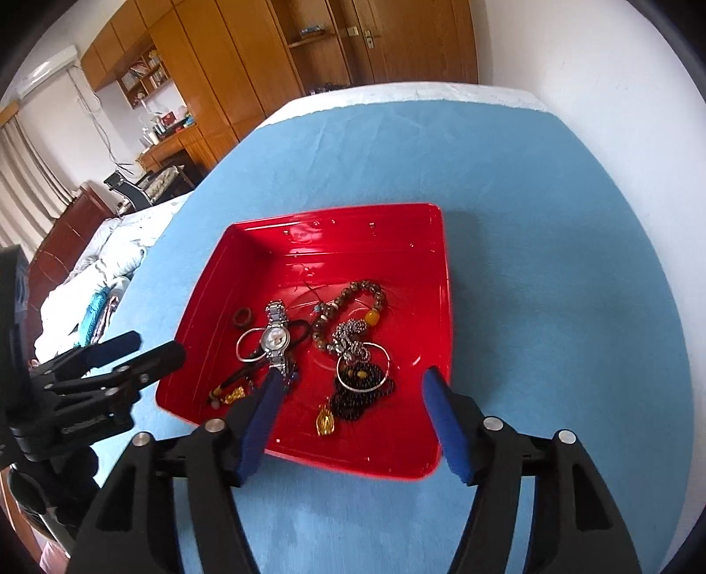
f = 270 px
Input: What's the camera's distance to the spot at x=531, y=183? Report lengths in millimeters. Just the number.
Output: 325
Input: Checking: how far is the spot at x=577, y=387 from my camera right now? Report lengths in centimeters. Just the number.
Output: 17.4
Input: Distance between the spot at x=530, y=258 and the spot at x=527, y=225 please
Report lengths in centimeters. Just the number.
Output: 5.8
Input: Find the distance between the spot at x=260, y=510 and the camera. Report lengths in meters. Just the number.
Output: 0.181
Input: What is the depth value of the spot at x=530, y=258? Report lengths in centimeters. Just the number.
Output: 25.8
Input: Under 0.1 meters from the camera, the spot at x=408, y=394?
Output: Nope
